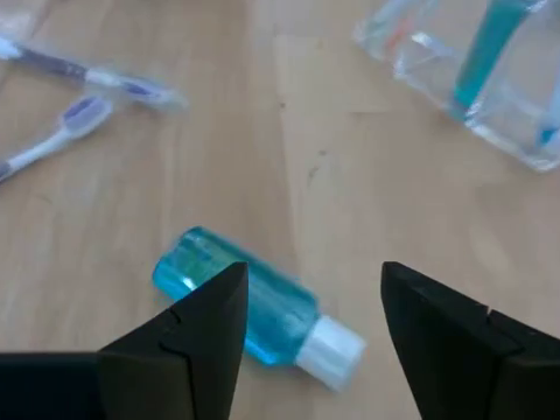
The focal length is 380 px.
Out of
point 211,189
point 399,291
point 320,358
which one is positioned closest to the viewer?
point 399,291

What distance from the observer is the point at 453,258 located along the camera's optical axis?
192 mm

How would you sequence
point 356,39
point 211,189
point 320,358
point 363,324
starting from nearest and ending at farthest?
1. point 320,358
2. point 363,324
3. point 211,189
4. point 356,39

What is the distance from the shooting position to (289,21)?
0.325m

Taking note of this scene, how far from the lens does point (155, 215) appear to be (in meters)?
0.196

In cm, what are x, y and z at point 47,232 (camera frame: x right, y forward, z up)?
(-11.6, 18.5, -1.1)

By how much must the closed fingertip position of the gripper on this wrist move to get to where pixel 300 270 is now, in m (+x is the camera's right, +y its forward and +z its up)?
(0.000, 0.073, -0.010)

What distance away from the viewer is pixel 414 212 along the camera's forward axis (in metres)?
0.208

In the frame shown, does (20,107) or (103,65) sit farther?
(103,65)

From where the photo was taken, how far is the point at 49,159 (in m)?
0.214

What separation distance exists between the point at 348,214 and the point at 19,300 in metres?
0.162

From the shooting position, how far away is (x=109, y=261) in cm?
17.8

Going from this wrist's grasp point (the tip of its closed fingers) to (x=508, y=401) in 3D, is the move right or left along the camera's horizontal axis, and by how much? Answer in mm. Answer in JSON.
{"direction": "right", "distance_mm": 25}

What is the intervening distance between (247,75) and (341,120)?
0.079 meters

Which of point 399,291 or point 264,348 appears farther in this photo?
point 264,348

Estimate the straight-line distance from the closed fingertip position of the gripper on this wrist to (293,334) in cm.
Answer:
4.5

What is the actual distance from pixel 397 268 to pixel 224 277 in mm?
45

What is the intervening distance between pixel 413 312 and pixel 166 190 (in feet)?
0.510

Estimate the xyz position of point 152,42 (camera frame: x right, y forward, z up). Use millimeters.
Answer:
(-100, 292, 130)

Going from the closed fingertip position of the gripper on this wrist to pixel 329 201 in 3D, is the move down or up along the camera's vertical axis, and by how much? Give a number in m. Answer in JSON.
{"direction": "up", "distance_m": 0.024}

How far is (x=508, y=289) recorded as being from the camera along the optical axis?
0.183 meters

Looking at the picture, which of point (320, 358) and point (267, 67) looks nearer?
point (320, 358)

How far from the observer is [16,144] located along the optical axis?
0.718 ft

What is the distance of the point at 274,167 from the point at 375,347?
0.367 ft

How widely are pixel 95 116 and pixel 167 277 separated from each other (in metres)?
0.122

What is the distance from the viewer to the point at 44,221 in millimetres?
189

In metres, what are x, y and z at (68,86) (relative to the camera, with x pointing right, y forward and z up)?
(-0.143, 0.253, 0.083)
